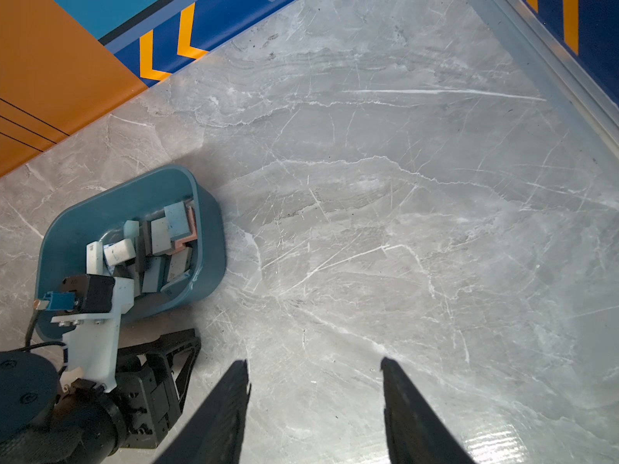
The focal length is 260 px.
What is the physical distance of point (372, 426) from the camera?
258 mm

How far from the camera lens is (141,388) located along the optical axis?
23.4cm

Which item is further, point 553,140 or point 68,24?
point 68,24

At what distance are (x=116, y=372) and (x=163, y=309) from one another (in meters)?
0.061

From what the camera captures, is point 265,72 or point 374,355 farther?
point 265,72

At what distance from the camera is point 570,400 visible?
0.220m

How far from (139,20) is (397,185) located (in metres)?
0.474

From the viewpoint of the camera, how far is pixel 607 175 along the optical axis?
0.248 metres

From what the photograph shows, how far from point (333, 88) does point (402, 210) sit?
0.634 feet

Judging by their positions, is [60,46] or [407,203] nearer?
[407,203]

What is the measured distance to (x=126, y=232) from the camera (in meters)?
0.382

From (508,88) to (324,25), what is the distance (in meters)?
0.271

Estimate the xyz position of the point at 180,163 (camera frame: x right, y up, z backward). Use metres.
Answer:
(-0.201, 0.101, -0.411)

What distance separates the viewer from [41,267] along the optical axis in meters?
0.348

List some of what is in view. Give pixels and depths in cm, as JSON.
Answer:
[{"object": "white bracket", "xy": [91, 345], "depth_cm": 23.4}, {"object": "blue connector", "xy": [58, 300], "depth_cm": 22.8}]

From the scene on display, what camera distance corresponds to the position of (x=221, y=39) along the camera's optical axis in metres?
0.471

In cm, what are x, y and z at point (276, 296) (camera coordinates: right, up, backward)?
(-4.0, -7.2, -31.7)

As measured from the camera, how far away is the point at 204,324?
335 mm
